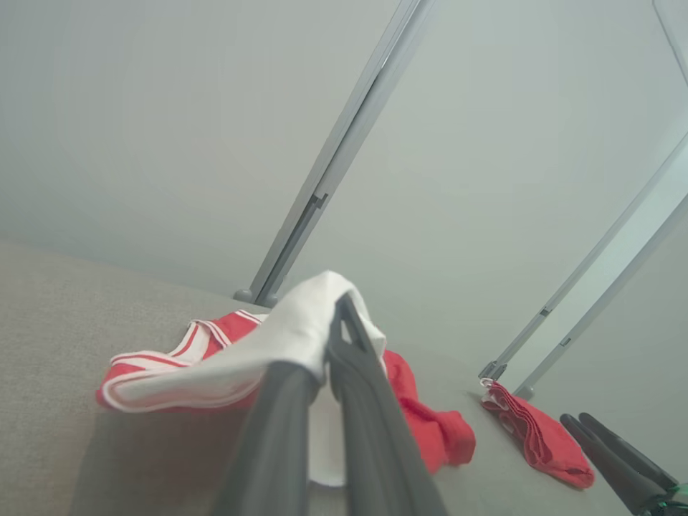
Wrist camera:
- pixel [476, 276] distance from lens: 1034 millimeters.
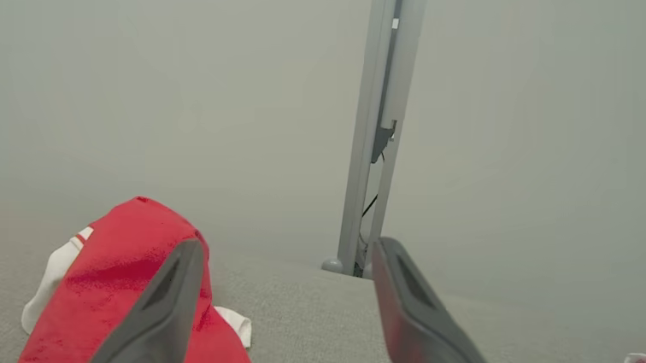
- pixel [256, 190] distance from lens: 747 millimeters.
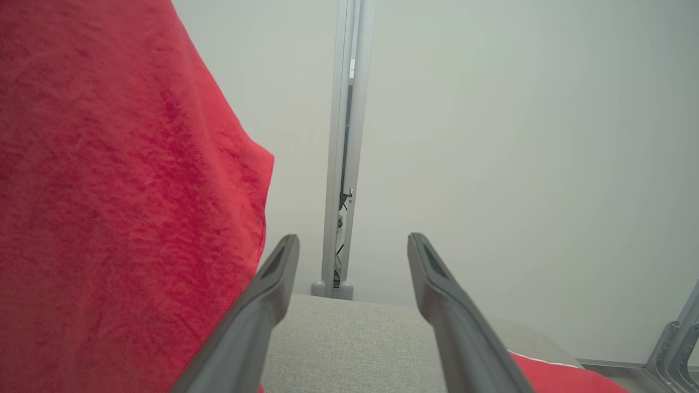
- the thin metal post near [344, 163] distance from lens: 665 millimeters.
